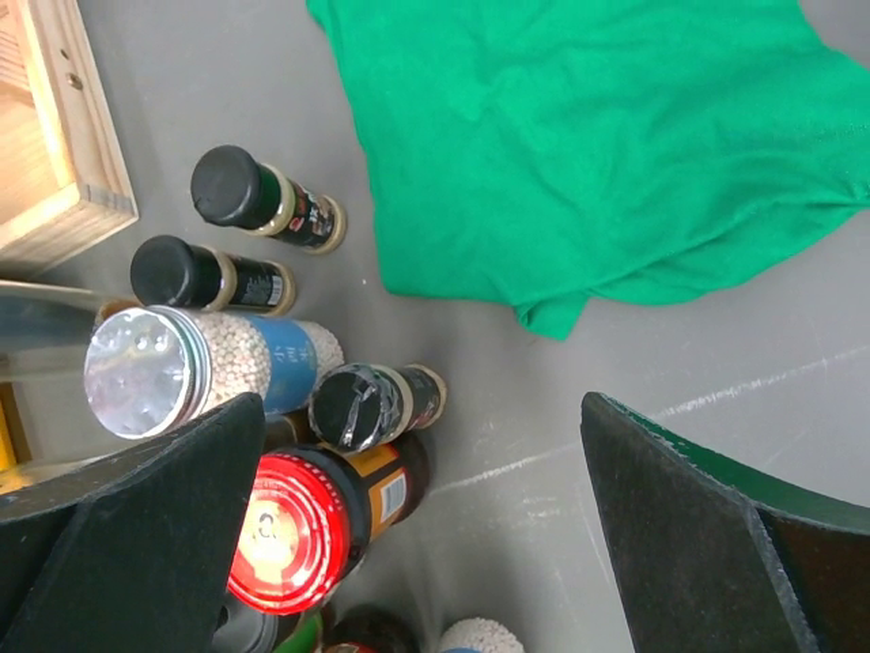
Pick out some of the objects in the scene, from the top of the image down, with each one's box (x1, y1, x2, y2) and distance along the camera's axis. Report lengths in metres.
- green cloth: [309, 0, 870, 339]; 0.305 m
- wooden box: [0, 0, 137, 278]; 0.365 m
- spice jar with black lid: [190, 146, 347, 254]; 0.266 m
- spice jar with black lid: [130, 235, 296, 316]; 0.275 m
- clear jar of white beads: [84, 307, 344, 438]; 0.223 m
- spice jar with black lid: [309, 363, 447, 454]; 0.242 m
- jar with red lid: [228, 433, 430, 615]; 0.214 m

